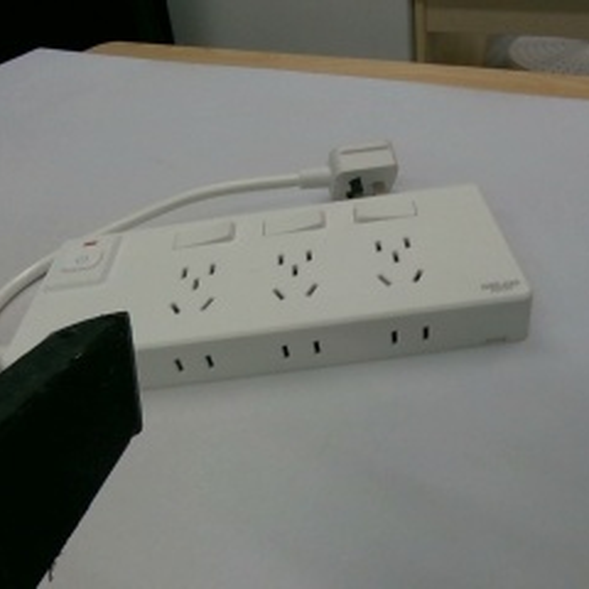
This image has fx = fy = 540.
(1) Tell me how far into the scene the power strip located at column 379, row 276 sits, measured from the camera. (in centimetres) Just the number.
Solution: 22.3
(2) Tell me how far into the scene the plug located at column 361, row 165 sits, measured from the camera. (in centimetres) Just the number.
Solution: 28.1
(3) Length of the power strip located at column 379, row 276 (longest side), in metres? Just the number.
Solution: 0.210
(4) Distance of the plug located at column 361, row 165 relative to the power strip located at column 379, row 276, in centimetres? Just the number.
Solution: 8.4
